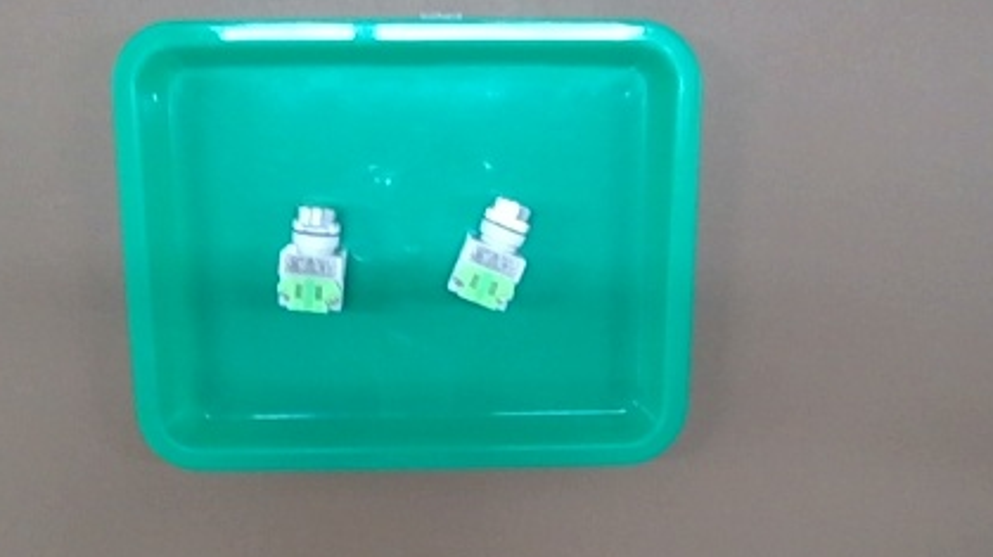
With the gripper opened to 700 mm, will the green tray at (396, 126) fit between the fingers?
yes
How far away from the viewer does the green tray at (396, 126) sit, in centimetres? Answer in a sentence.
The green tray at (396, 126) sits 54.9 cm from the camera.
